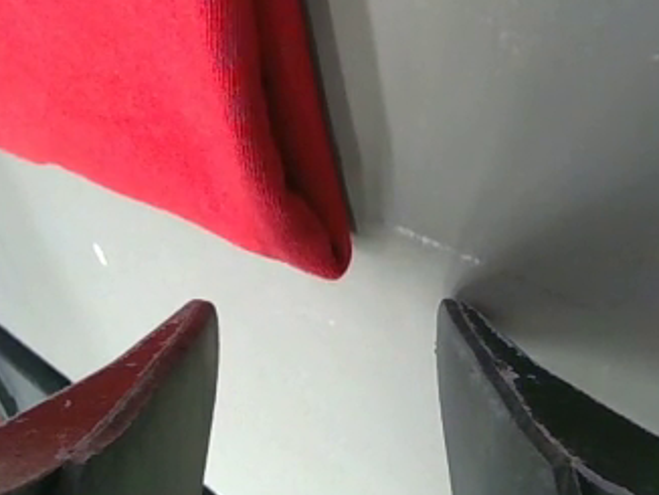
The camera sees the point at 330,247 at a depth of 15.2 centimetres.
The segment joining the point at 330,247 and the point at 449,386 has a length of 3.5 centimetres.
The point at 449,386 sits 13.7 centimetres from the camera.
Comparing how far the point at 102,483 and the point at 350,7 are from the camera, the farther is the point at 350,7.
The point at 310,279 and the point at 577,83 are 8.9 centimetres apart.
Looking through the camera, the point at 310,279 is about 17.8 centimetres away.
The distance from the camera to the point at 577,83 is 10.2 centimetres.
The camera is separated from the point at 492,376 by 10.6 centimetres.
